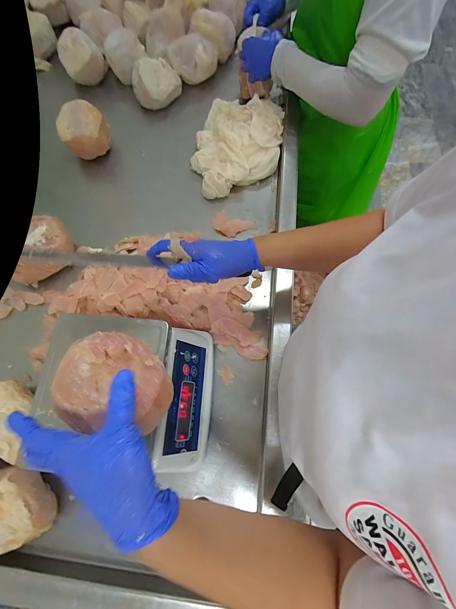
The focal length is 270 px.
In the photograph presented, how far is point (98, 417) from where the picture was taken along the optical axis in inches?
11.10

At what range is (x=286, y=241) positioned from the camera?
1.258 feet

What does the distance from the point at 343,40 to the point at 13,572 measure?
1.127 m

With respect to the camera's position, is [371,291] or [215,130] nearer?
[371,291]

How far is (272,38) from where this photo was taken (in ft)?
2.054

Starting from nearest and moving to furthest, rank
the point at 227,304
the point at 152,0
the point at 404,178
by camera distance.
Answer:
the point at 227,304, the point at 152,0, the point at 404,178

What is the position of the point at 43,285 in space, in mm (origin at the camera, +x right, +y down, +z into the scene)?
(-414, -43, 609)

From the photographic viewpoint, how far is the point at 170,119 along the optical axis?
0.783 m

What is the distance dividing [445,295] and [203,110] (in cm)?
83.1

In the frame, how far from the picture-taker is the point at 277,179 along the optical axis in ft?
2.175

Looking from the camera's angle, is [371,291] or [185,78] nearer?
[371,291]

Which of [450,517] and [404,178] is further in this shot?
[404,178]

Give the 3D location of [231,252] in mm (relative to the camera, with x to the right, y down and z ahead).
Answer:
(5, -73, 384)

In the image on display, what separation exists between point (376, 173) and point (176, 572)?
1.042 metres

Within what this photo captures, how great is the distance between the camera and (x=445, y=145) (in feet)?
5.719

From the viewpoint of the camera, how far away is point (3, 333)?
0.570 meters

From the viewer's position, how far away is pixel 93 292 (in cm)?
54.5

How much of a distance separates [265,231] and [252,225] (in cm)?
3.4

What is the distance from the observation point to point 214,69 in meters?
0.818

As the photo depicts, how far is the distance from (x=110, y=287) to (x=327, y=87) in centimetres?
59.5

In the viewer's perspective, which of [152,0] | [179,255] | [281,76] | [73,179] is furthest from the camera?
[152,0]

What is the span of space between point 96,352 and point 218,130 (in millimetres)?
621

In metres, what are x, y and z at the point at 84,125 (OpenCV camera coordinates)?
(-0.357, -0.442, 0.673)
